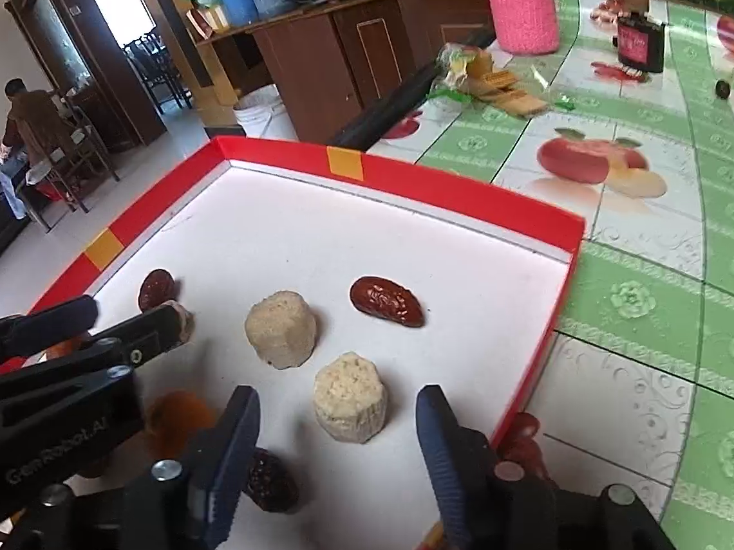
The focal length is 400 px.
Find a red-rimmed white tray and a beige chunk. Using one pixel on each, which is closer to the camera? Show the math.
Red-rimmed white tray: at (252, 219), depth ~ 24.0 cm
Beige chunk: at (281, 327), depth ~ 15.1 cm
Depths: 15.1 < 24.0
Closer to the camera: beige chunk
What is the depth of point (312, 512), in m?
0.124
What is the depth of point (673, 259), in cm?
14.3
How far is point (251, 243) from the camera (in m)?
0.224
